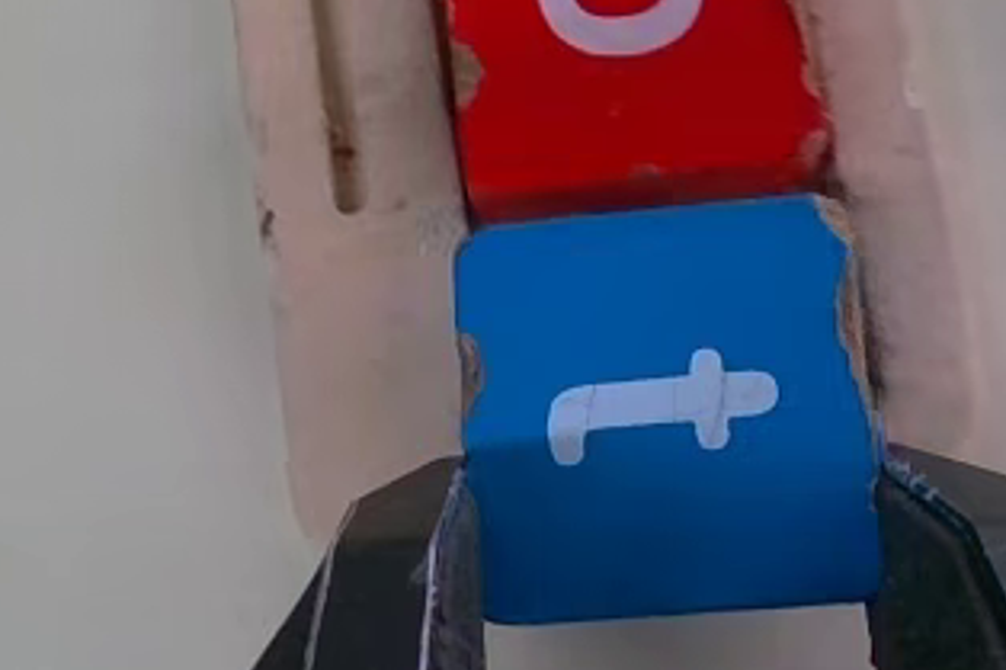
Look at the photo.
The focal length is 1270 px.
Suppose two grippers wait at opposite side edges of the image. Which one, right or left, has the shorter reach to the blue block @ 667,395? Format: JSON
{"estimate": "right"}
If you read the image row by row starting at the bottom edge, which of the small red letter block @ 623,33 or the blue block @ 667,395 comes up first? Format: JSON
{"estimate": "the blue block"}
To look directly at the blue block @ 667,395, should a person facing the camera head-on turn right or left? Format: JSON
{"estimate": "left"}
